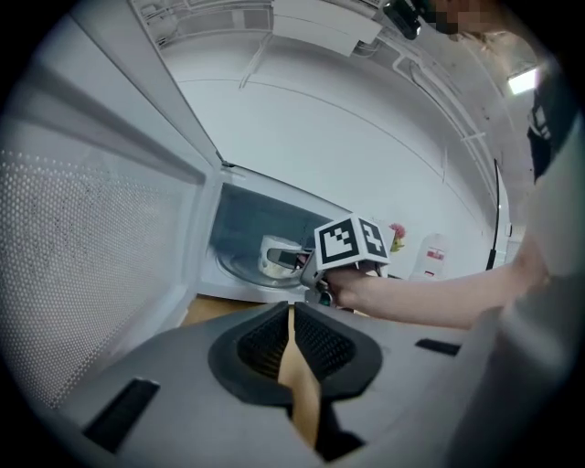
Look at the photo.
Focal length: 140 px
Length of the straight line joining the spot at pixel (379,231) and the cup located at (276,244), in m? About 0.193 m.
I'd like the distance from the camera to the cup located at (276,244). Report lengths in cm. About 28.6 cm.
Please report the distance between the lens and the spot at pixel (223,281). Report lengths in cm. About 24.2 cm.
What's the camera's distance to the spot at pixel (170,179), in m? About 0.097 m.
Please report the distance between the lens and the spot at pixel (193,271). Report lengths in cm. About 18.6 cm.
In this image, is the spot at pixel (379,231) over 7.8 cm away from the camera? Yes.
